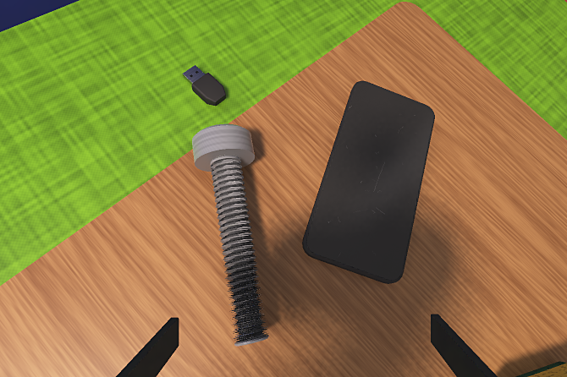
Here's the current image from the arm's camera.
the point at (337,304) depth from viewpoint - 23.7 centimetres
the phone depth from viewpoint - 26.2 centimetres
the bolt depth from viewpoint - 21.5 centimetres
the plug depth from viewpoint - 26.3 centimetres
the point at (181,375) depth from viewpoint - 20.7 centimetres
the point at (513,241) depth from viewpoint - 27.8 centimetres
